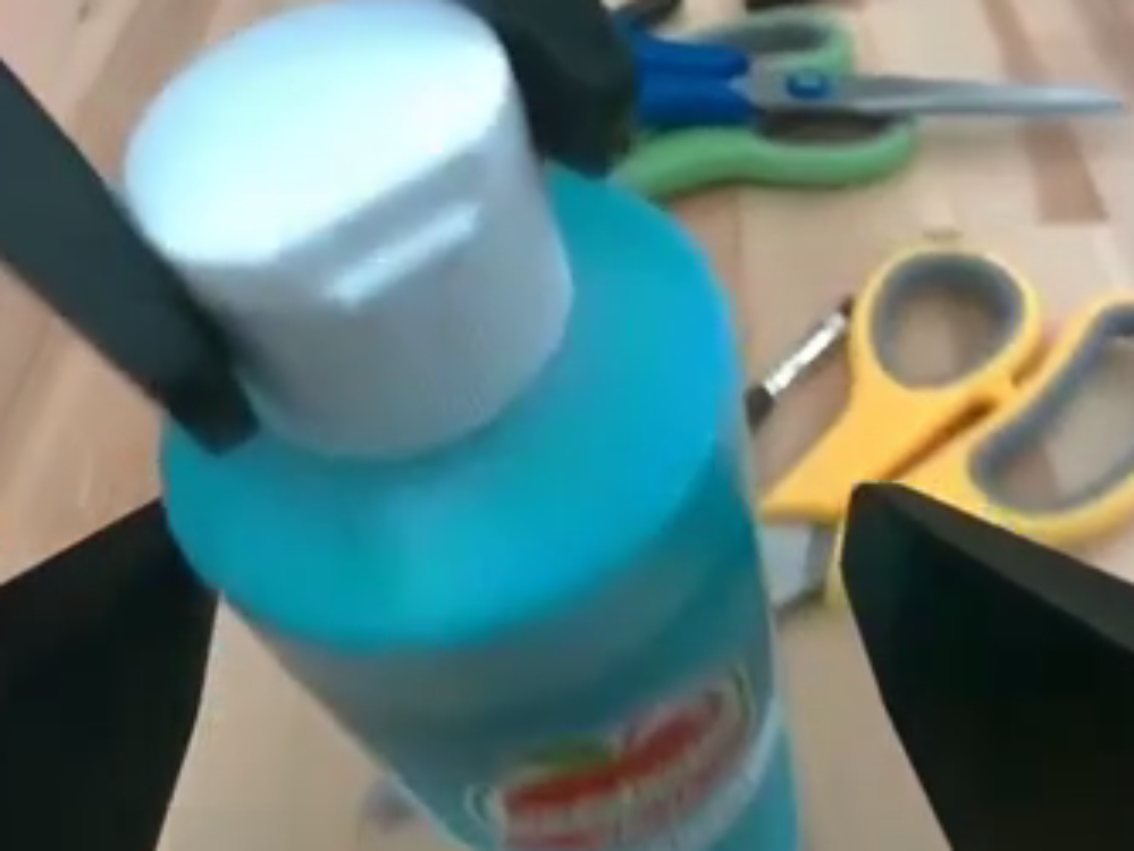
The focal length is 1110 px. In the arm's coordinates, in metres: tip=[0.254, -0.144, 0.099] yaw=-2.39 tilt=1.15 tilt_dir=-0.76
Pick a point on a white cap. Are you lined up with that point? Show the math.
White cap: at (332, 171)
Where the gripper would land if it went straight down: (552, 535)
Gap right in the image ≈ -0.011 m
Gap up in the image ≈ -0.003 m
Image right, in the arm's axes = (cos(yaw), sin(yaw)) = (cos(-2.39), sin(-2.39)) = (-0.731, -0.683)
Image up, in the arm's axes = (-sin(yaw), cos(yaw)) = (0.683, -0.731)
Move = gap right × image right + gap up × image up = -0.011 × (-0.731, -0.683) + (-0.003) × (0.683, -0.731) = (0.006, 0.010) m
Goal = tip + move = (0.254, -0.144) + (0.006, 0.010) = (0.260, -0.134) m
Length of the move = √(0.006² + 0.010²) = 0.012 m
Lined up (within 0.02 m)? 0.012 < 0.02, so yes
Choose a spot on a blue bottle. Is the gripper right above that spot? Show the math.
Blue bottle: at (468, 532)
Where the gripper would land if it went straight down: (552, 535)
Gap right in the image ≈ -0.005 m
Gap up in the image ≈ -0.016 m
Image right, in the arm's axes = (cos(yaw), sin(yaw)) = (cos(-2.39), sin(-2.39)) = (-0.731, -0.683)
Image up, in the arm's axes = (-sin(yaw), cos(yaw)) = (0.683, -0.731)
Move = gap right × image right + gap up × image up = -0.005 × (-0.731, -0.683) + (-0.016) × (0.683, -0.731) = (-0.007, 0.015) m
Goal = tip + move = (0.254, -0.144) + (-0.007, 0.015) = (0.247, -0.129) m
Length of the move = √((-0.007)² + 0.015²) = 0.017 m
Lined up (within 0.02 m)? 0.017 < 0.02, so yes
